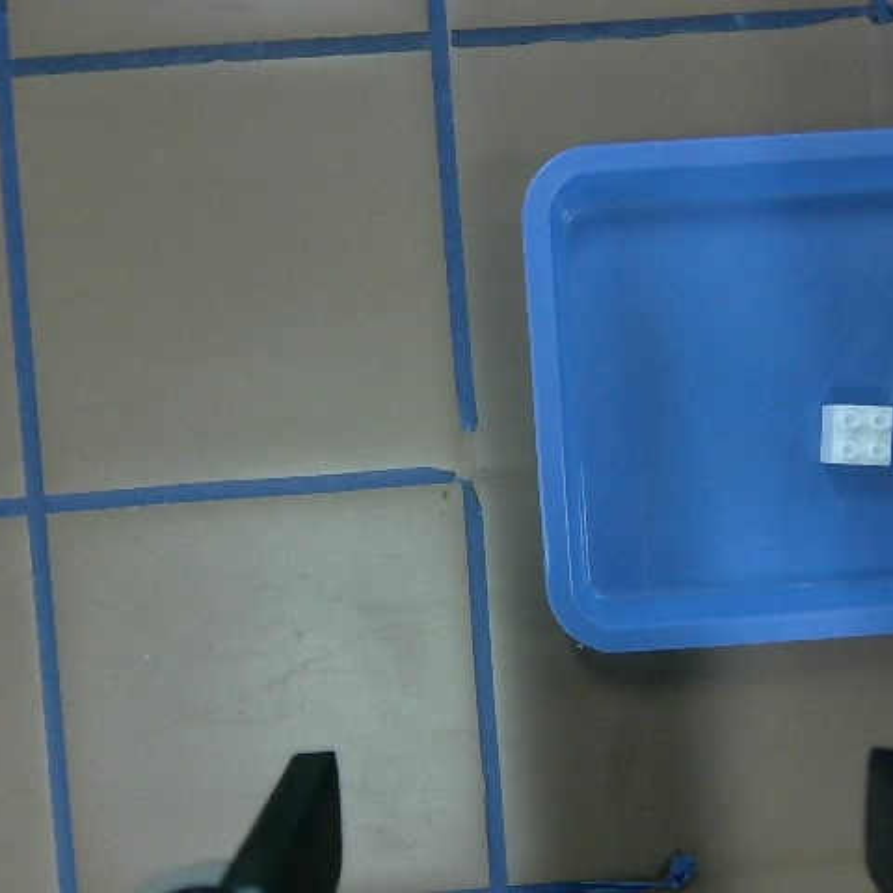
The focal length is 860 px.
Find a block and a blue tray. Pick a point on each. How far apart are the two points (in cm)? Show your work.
Block: pixel (856, 432), depth ≈ 46.8 cm
Blue tray: pixel (724, 287), depth ≈ 48.6 cm
Difference across the image ≈ 10.6 cm
Depth difference = 48.6 − 46.8 = 1.8 cm
Straight-line distance = √(difference across the image² + depth difference²) = √(10.6² + 1.8²) = 10.8 cm
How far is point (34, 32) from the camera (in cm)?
47.9
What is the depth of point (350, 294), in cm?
48.4
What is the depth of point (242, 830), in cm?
48.7
